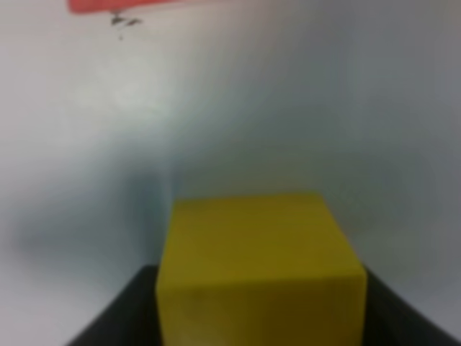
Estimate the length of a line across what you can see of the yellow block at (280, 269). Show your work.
True span ≈ 4.1 cm
Edge pixels: (160, 269), (363, 269)
Span in pixels = 363 - 160 = 203 px
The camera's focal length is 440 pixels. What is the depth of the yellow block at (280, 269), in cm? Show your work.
Distance = focal length * true span / span in pixels = 440 * 4.1 / 203 = 8.9 cm
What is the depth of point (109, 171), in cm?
11.1
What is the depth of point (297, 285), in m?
0.09
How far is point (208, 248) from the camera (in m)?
0.10
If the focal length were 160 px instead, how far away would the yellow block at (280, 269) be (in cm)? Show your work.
Distance = focal length * true span / span in pixels = 160 * 4.1 / 203 = 3.2 cm
